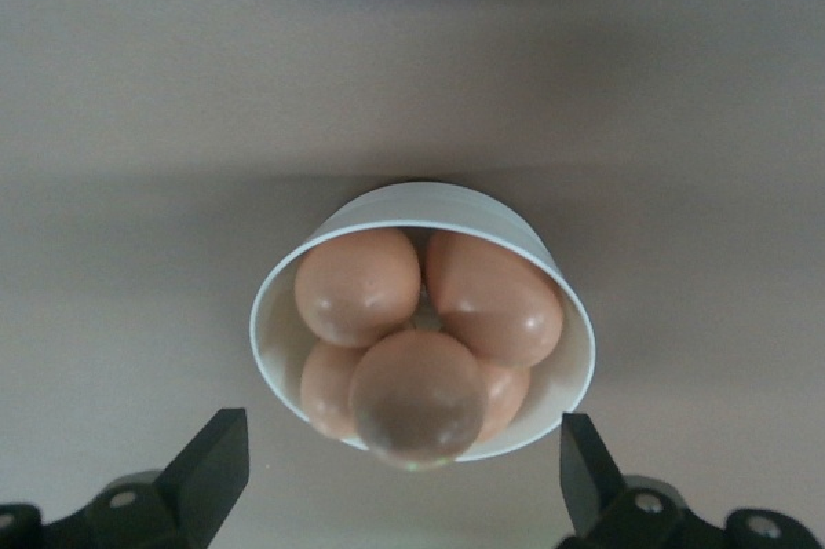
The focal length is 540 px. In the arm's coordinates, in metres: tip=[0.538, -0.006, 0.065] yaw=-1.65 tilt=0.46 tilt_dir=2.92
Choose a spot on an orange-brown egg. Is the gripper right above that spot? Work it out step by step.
Orange-brown egg: at (418, 394)
Going straight down, the gripper lands at: (409, 425)
Error right in the picture ≈ 0.003 m
Error up in the picture ≈ 0.008 m
Picture right, in the arm's axes = (cos(yaw), sin(yaw)) = (cos(-1.65), sin(-1.65)) = (-0.079, -0.997)
Picture up, in the arm's axes = (-sin(yaw), cos(yaw)) = (0.997, -0.079)
Move = error right × picture right + error up × picture up = 0.003 × (-0.079, -0.997) + 0.008 × (0.997, -0.079) = (0.008, -0.004) m
New position = tip + move = (0.538, -0.006) + (0.008, -0.004) = (0.546, -0.010) m
Length of the move = √(0.008² + (-0.004)²) = 0.009 m
Lined up (within 0.02 m)? 0.009 < 0.02, so yes
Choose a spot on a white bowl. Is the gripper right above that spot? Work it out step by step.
White bowl: at (433, 205)
Going straight down, the gripper lands at: (409, 425)
Error right in the picture ≈ 0.005 m
Error up in the picture ≈ 0.051 m
Picture right, in the arm's axes = (cos(yaw), sin(yaw)) = (cos(-1.65), sin(-1.65)) = (-0.079, -0.997)
Picture up, in the arm's axes = (-sin(yaw), cos(yaw)) = (0.997, -0.079)
Move = error right × picture right + error up × picture up = 0.005 × (-0.079, -0.997) + 0.051 × (0.997, -0.079) = (0.050, -0.009) m
New position = tip + move = (0.538, -0.006) + (0.050, -0.009) = (0.588, -0.015) m
Length of the move = √(0.050² + (-0.009)²) = 0.051 m
Lined up (within 0.02 m)? 0.051 ≥ 0.02, so no
